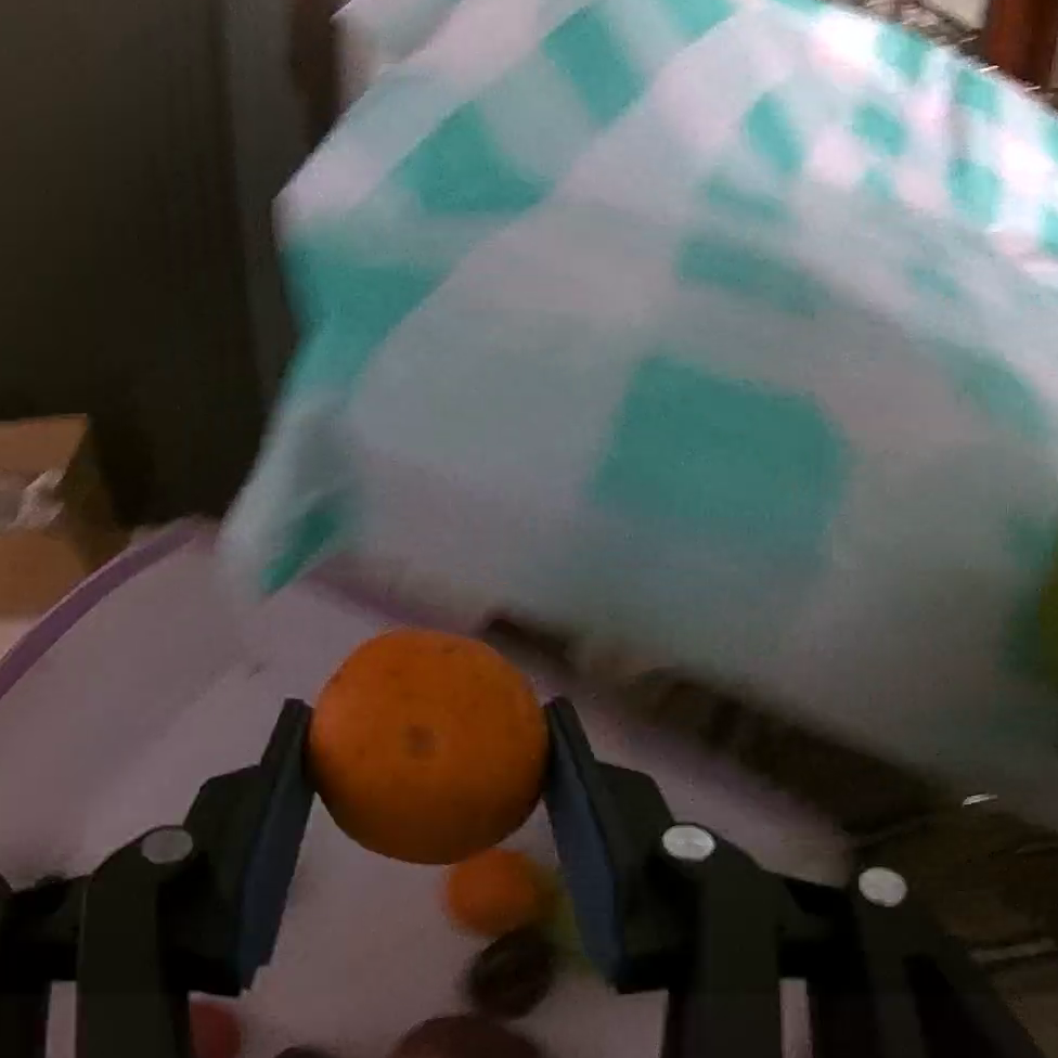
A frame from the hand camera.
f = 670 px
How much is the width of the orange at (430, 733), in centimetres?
3.8 cm
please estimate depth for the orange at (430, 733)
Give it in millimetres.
100 mm
